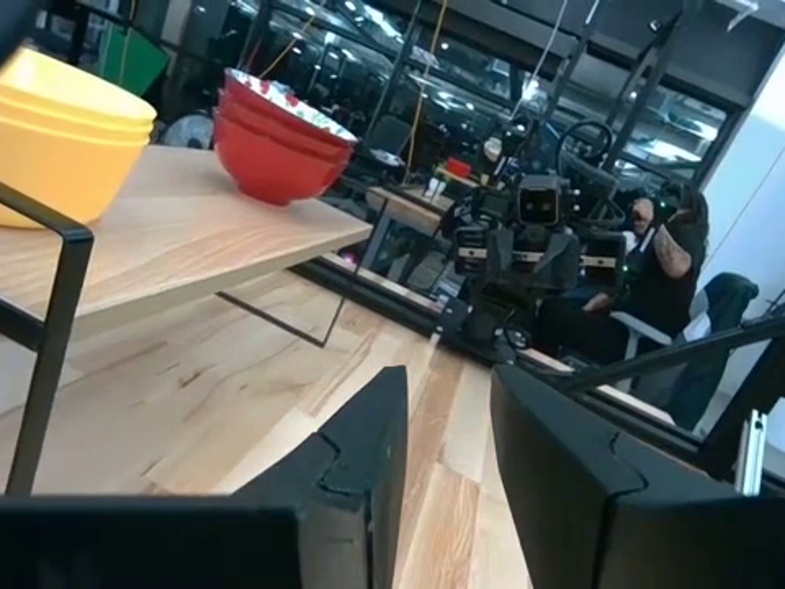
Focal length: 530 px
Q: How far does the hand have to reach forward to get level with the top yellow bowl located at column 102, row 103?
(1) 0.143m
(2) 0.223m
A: 1
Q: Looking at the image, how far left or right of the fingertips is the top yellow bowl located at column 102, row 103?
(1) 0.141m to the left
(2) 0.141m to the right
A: 1
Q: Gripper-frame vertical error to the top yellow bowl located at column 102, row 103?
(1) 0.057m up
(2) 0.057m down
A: 1
